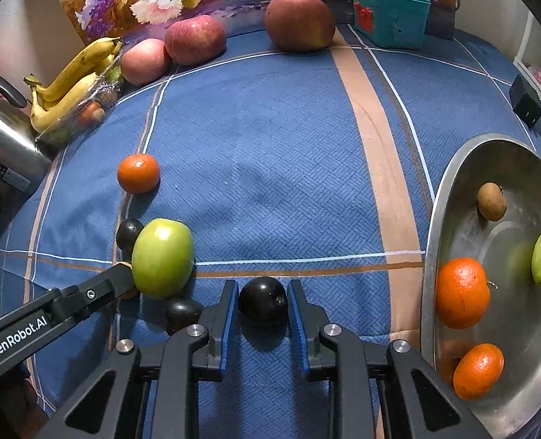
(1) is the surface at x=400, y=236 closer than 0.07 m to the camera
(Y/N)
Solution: N
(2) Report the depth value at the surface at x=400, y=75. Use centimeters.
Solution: Around 16.8 cm.
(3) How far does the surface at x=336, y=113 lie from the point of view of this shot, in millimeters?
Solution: About 161 mm.
